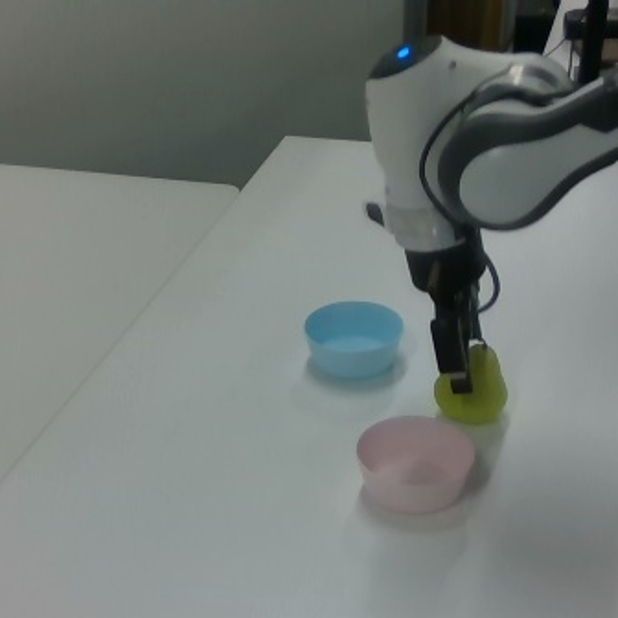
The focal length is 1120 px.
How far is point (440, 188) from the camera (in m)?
1.020
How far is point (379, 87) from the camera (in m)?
0.977
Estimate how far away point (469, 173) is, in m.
0.905
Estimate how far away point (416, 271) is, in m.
1.098
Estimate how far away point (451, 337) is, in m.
1.089
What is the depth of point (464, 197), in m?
0.921
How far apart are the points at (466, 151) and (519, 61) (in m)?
0.128
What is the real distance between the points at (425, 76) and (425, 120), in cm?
3.8
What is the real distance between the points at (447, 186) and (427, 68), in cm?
11.0
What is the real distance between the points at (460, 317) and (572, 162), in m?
0.248
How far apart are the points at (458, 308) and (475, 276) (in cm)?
3.4
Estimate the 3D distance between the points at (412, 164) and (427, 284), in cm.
13.5
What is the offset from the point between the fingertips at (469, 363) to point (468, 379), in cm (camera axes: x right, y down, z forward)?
-1.2, 2.0, -4.7
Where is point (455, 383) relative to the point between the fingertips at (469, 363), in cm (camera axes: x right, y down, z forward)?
-2.6, 2.4, -4.9
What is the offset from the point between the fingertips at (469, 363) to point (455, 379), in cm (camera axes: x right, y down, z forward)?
-2.7, 2.0, -5.2
